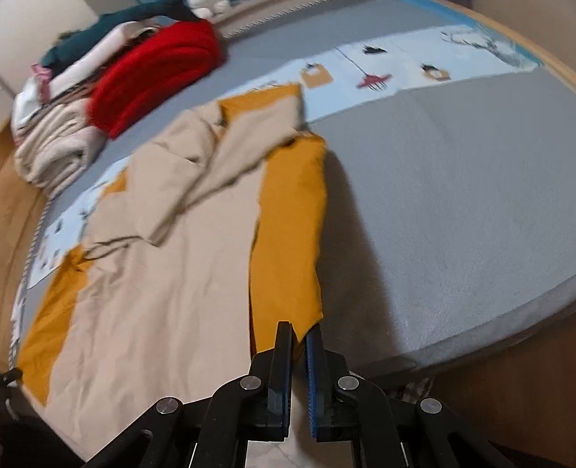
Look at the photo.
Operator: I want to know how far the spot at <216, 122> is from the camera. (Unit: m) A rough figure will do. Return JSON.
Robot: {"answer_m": 0.49}
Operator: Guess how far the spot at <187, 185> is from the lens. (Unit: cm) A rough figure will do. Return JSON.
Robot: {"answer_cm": 40}
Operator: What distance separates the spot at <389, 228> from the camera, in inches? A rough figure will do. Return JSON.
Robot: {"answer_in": 12}
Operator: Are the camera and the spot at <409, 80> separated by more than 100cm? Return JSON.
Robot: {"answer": false}
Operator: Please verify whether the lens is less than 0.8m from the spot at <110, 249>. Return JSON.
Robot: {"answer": true}
